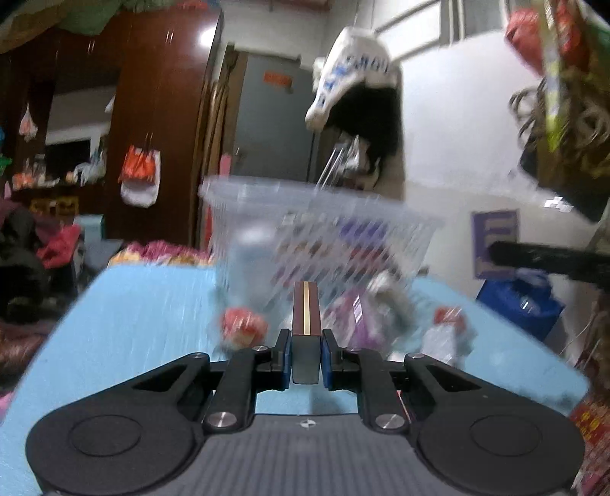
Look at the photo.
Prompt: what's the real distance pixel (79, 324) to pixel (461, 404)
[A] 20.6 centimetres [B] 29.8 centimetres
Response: B

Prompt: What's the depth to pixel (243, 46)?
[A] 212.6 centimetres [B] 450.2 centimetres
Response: A

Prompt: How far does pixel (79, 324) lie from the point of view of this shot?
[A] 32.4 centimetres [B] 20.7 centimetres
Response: B

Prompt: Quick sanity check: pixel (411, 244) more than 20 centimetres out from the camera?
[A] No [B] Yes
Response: B

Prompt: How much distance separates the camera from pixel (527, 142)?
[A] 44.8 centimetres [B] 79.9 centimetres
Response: A

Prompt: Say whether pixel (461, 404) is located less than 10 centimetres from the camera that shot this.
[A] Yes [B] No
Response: A

